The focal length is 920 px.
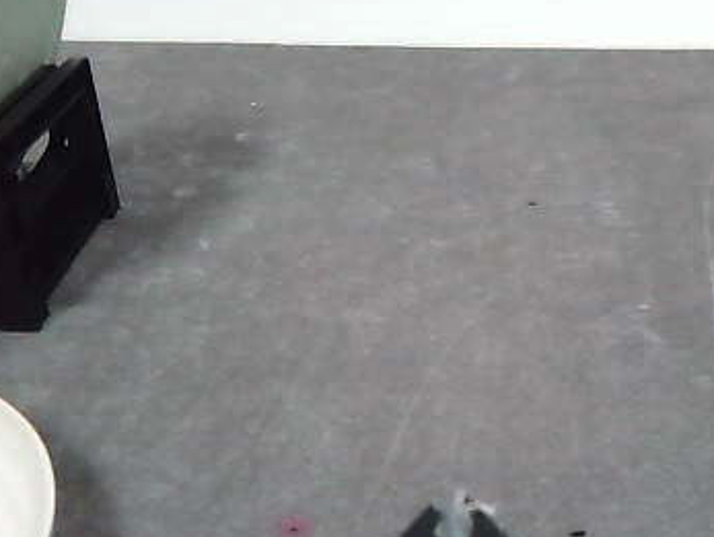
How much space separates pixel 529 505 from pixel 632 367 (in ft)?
0.299

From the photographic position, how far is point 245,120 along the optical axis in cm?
61.0

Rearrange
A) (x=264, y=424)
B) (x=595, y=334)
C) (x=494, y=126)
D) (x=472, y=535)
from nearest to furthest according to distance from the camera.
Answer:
(x=472, y=535), (x=264, y=424), (x=595, y=334), (x=494, y=126)

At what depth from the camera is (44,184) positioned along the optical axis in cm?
41.9

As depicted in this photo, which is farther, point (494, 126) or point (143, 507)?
point (494, 126)

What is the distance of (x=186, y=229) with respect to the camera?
1.569 feet

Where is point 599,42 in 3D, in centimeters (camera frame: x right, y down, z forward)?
(18.7, -17.4, 71.6)

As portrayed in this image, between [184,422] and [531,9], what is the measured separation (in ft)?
1.594

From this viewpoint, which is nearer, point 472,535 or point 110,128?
point 472,535

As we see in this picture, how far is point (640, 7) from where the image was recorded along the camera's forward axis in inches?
27.50

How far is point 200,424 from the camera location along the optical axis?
341 millimetres

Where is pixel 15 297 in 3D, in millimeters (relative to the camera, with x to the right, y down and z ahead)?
(-137, 13, 395)

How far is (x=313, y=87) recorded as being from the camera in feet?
2.181

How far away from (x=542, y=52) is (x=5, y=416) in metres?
0.534

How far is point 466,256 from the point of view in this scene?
44.3 centimetres

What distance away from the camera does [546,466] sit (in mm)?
311

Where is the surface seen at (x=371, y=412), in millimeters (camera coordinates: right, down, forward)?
(5, 53, 342)

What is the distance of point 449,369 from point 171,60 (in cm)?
43.7

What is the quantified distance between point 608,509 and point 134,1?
0.586 meters

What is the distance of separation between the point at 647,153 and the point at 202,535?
0.367 metres

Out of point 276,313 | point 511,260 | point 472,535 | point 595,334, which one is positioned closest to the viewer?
point 472,535

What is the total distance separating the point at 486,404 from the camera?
0.342 meters

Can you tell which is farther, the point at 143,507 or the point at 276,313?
the point at 276,313
